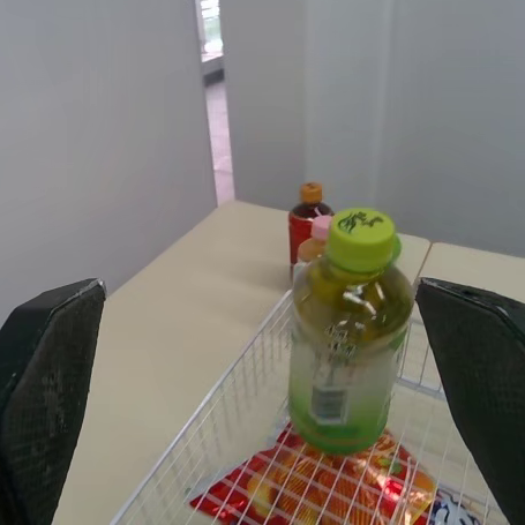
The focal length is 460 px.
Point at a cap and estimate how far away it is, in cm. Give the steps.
Location: (360, 247)
Edges: (329, 234), (394, 245)
Apparent size = √((394 − 329)² + (245 − 234)²) = 66 px
Real size ≈ 2.7 cm
Distance from the camera = focal length × real size / apparent size = 460 × 2.7 / 66 = 18.8 cm
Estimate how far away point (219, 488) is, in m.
0.296
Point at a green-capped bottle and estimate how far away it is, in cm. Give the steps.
Location: (352, 299)
Edges: (294, 328), (405, 333)
Apparent size = √((405 − 294)² + (333 − 328)²) = 111 px
Real size ≈ 5.3 cm
Distance from the camera = focal length × real size / apparent size = 460 × 5.3 / 111 = 22.0 cm
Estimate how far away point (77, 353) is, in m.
0.083
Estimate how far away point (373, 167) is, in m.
0.907
